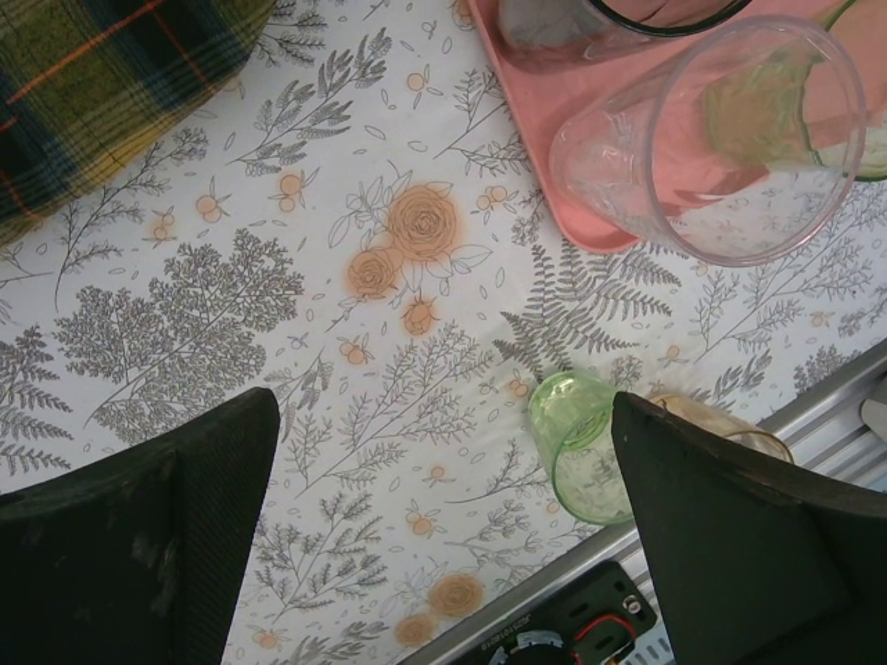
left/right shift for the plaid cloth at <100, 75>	Left by 16.0 centimeters.
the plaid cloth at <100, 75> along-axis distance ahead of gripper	16.8 centimeters.
